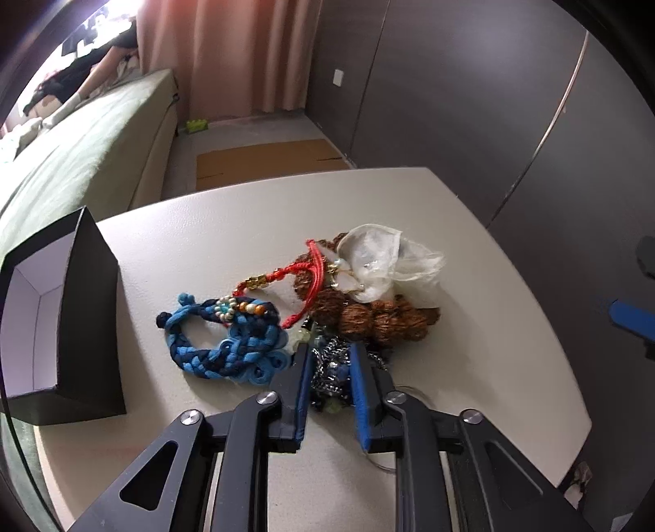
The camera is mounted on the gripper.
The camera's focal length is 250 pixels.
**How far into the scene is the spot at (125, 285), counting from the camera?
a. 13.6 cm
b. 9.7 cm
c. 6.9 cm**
a.

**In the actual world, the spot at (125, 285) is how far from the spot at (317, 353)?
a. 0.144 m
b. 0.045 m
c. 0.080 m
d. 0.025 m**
a.

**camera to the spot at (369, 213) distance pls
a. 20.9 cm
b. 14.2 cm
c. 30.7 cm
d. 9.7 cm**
a.

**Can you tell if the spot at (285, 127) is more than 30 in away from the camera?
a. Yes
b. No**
a.

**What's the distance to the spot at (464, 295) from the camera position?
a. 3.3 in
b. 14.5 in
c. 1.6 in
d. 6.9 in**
d.

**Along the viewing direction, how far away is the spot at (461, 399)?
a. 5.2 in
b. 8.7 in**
a.

